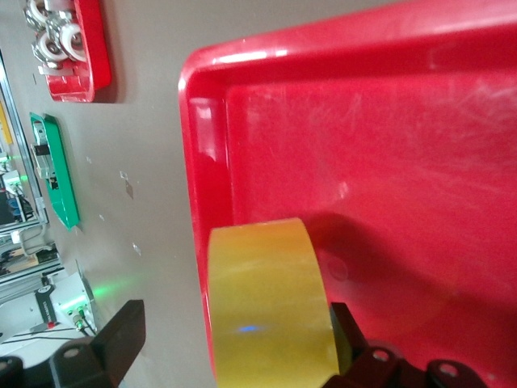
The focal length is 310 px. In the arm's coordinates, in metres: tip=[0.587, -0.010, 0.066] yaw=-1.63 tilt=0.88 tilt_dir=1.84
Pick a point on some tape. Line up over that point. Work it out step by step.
Tape: pixel (266, 307)
Spot straight below the gripper: (322, 259)
Gap right in the picture ≈ 0.027 m (measured in the arm's xy plane; from this camera angle, the point appears left of the landing spot)
Gap up in the picture ≈ 0.021 m (measured in the arm's xy plane; from this camera angle, the point appears below the landing spot)
Picture right, in the arm's axes = (cos(yaw), sin(yaw)) = (cos(-1.63), sin(-1.63)) = (-0.059, -0.998)
Picture up, in the arm's axes = (-sin(yaw), cos(yaw)) = (0.998, -0.059)
Move = gap right × picture right + gap up × picture up = 0.027 × (-0.059, -0.998) + 0.021 × (0.998, -0.059) = (0.019, -0.028) m
New position = tip + move = (0.587, -0.010) + (0.019, -0.028) = (0.606, -0.038) m
Distance to move = √(0.019² + (-0.028)²) = 0.034 m
Lined up before the move (within 0.02 m)? 0.034 ≥ 0.02, so no
